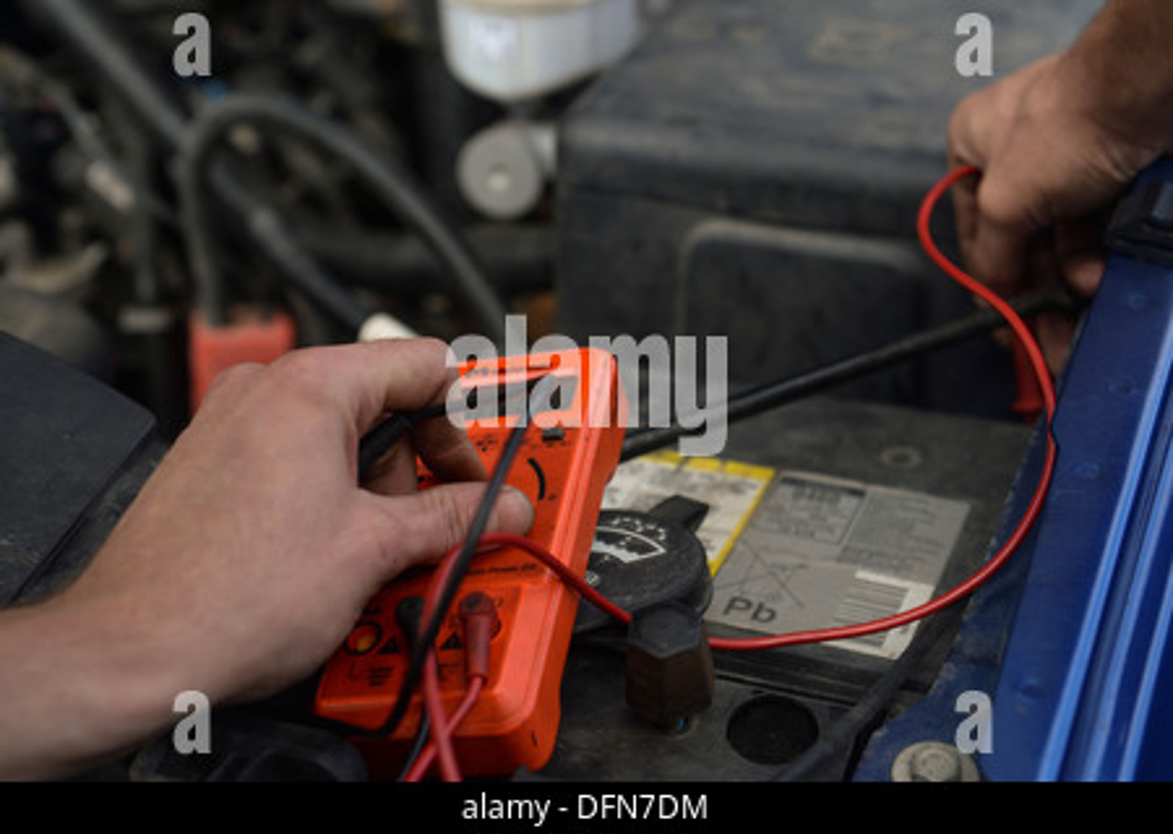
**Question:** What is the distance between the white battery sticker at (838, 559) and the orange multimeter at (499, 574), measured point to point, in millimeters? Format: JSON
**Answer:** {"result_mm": 125}

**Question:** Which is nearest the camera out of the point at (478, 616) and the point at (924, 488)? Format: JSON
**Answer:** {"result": "point at (478, 616)"}

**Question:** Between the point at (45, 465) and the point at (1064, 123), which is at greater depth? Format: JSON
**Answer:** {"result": "point at (1064, 123)"}

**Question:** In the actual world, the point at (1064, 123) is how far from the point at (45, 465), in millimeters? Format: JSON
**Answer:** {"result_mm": 349}

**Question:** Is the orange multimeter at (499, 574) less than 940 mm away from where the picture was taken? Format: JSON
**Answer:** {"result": true}

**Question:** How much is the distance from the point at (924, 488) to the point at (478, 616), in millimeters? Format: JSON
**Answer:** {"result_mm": 201}

